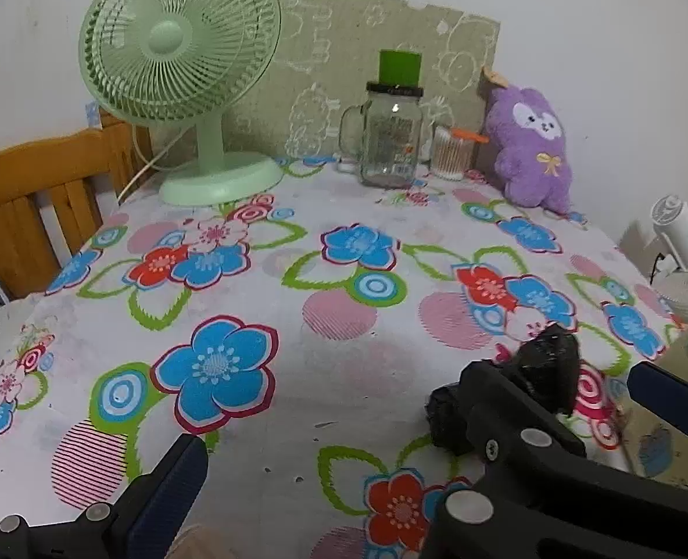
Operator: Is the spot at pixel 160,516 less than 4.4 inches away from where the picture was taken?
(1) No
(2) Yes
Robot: (2) Yes
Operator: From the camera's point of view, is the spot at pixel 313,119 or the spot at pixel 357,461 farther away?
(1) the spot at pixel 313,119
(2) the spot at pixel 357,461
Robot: (1) the spot at pixel 313,119
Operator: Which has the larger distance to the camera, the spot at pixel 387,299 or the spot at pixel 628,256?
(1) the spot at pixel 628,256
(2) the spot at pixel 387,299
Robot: (1) the spot at pixel 628,256
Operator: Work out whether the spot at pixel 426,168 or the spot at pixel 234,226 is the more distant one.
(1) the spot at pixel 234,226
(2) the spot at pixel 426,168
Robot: (2) the spot at pixel 426,168
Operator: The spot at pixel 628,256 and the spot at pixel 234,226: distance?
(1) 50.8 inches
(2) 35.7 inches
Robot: (2) 35.7 inches
